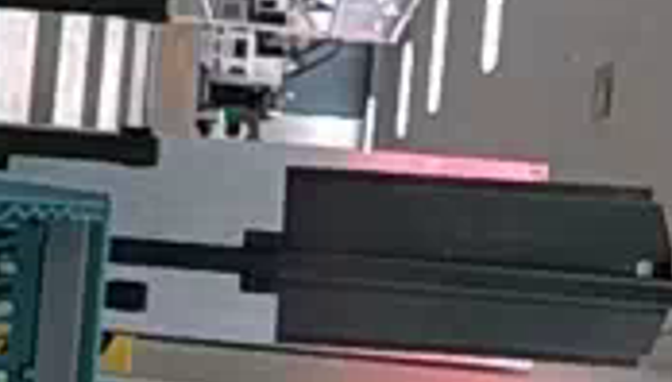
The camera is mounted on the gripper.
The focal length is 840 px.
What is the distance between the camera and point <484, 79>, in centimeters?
It's roughly 605.1 centimeters from the lens.
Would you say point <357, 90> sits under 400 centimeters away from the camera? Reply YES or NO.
NO.
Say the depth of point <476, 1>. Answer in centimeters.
Roughly 637.0 centimeters.
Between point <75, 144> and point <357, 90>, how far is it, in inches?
The distance is about 163.1 inches.
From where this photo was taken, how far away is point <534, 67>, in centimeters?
527.0 centimeters from the camera.
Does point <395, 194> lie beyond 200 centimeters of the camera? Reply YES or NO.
NO.
